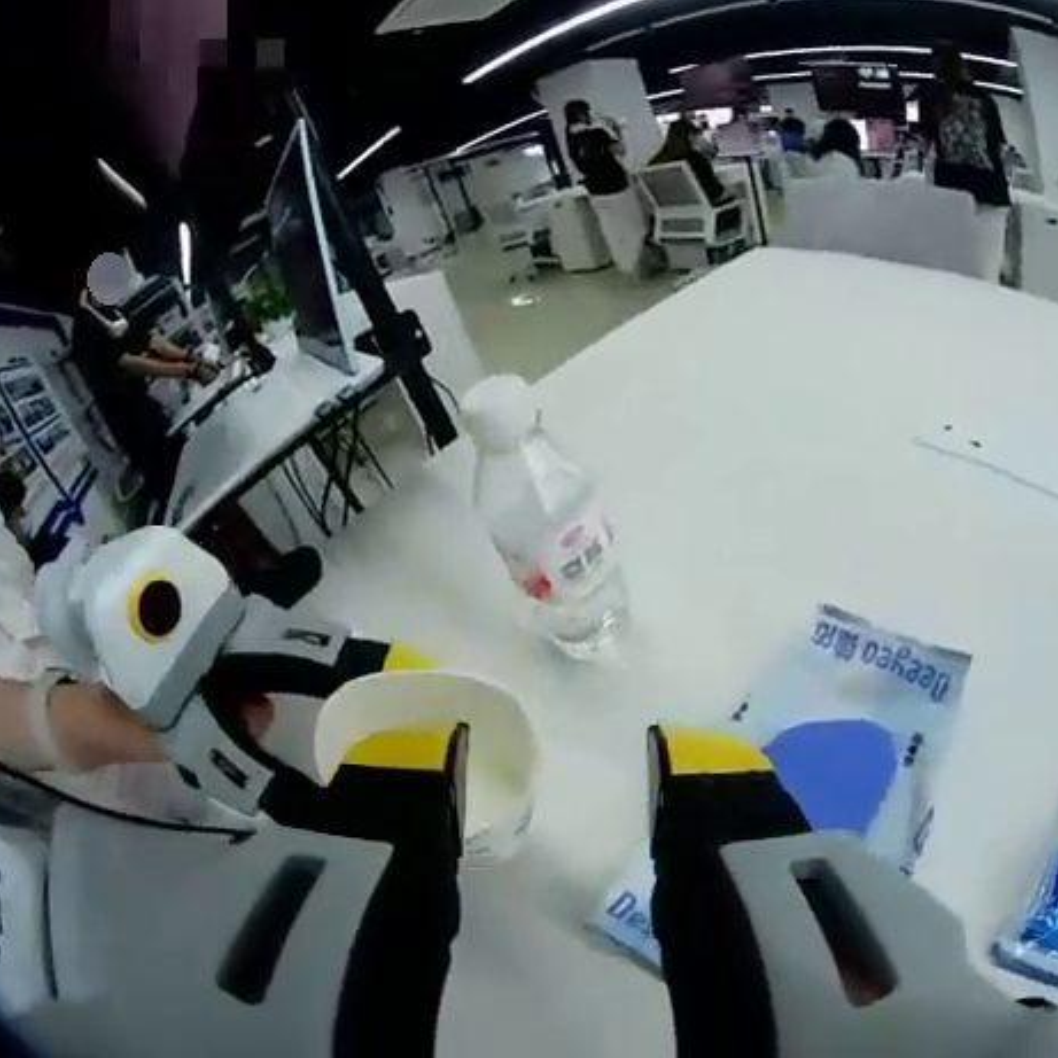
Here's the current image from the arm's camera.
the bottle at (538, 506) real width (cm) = 5.4
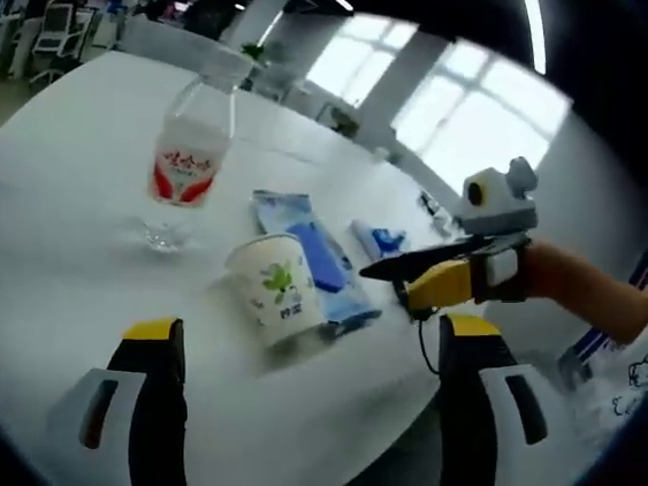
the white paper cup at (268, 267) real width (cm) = 6.2
